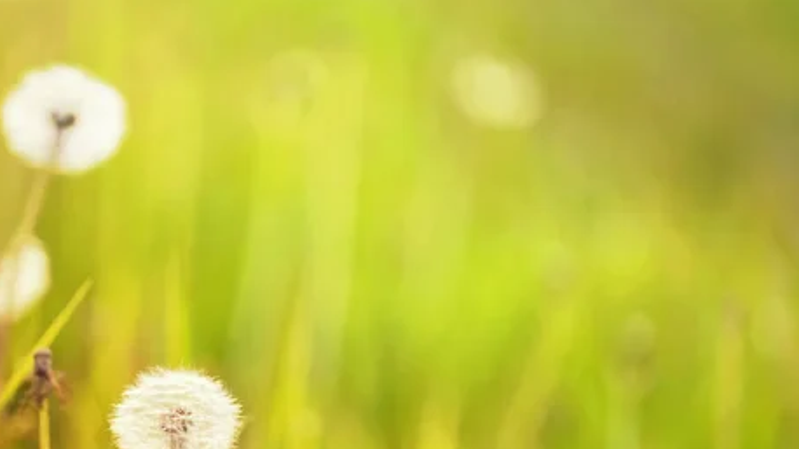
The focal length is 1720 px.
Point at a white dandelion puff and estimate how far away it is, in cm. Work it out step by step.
Location: (175, 423)
Edges: (110, 421), (239, 423)
Size in the image = √((239 − 110)² + (423 − 421)²) = 129 px
Actual size ≈ 4.2 cm
Distance from the camera = focal length × actual size ÷ size in the image = 1720 × 4.2 ÷ 129 = 56.0 cm
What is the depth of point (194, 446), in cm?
55.4
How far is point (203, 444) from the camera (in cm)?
55.5
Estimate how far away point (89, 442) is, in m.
0.81
